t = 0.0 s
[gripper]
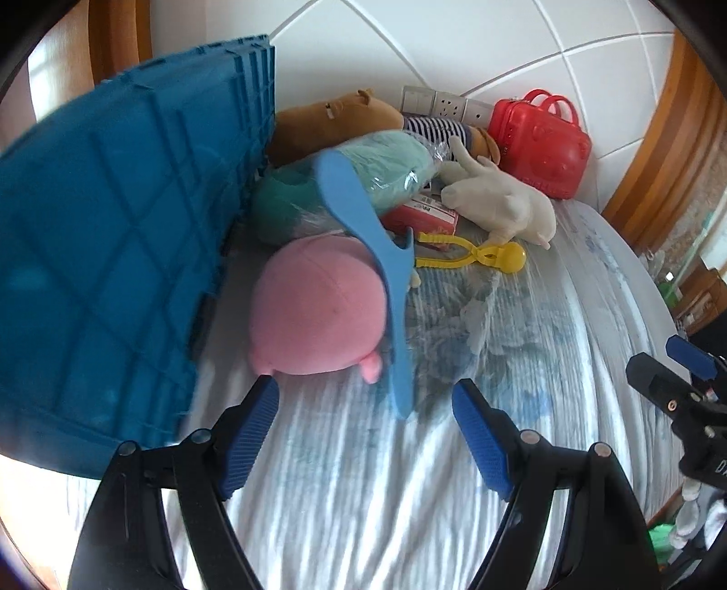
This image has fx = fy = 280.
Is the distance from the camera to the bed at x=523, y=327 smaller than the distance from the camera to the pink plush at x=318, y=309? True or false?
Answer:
false
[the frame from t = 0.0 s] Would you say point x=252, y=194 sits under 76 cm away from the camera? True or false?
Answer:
true
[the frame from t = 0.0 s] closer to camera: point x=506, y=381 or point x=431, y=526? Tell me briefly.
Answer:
Going with point x=431, y=526.
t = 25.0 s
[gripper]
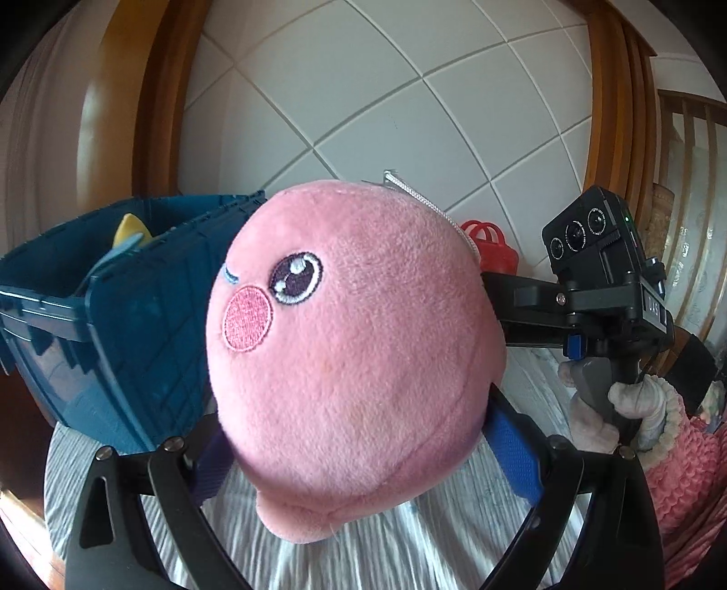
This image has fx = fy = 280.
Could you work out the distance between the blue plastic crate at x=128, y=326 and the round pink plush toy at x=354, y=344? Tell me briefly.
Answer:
I get 21.1 cm.
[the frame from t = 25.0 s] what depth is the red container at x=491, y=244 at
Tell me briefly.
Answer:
79.8 cm.
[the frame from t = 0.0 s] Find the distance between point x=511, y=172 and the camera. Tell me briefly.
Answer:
54.1 cm, roughly.
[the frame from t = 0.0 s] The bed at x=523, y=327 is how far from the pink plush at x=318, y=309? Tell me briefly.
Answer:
Roughly 30.1 cm.
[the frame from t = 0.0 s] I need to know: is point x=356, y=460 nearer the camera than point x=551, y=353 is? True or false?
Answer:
true
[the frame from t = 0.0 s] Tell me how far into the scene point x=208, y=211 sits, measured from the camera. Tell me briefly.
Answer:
The depth is 21.2 cm.
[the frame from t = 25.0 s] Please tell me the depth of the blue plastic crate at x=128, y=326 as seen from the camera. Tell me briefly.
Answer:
Approximately 17.2 cm.
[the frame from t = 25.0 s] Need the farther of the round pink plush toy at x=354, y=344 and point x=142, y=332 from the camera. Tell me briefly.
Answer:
The farther one is point x=142, y=332.
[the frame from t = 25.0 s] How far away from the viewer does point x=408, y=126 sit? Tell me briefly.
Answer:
72.3 cm.
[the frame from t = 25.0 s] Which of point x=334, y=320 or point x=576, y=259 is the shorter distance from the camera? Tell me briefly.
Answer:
Going with point x=334, y=320.
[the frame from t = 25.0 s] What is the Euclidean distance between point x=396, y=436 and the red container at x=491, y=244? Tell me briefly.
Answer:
Around 85.3 cm, point to point.
